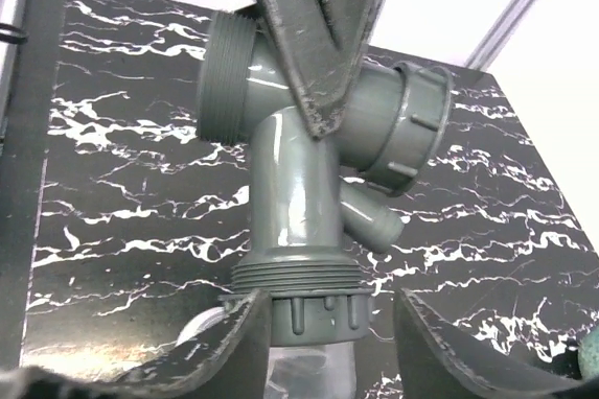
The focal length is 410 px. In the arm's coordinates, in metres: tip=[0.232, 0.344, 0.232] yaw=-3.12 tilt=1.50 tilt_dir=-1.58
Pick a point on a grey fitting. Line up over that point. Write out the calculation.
Grey fitting: pixel (296, 261)
Going straight down, the gripper lands at: (328, 300)
Error right in the picture: about -0.014 m
Error up in the picture: about 0.013 m
Picture right, in the arm's axes = (cos(yaw), sin(yaw)) = (cos(-3.12), sin(-3.12)) = (-1.000, -0.022)
Picture up, in the arm's axes = (-sin(yaw), cos(yaw)) = (0.022, -1.000)
Move = error right * picture right + error up * picture up = -0.014 * (-1.000, -0.022) + 0.013 * (0.022, -1.000) = (0.014, -0.013) m
New position = tip + move = (0.232, 0.344) + (0.014, -0.013) = (0.246, 0.331) m
Length of the move = sqrt(0.014^2 + (-0.013)^2) = 0.019 m
Already lined up (within 0.02 m)? 0.019 < 0.02, so yes
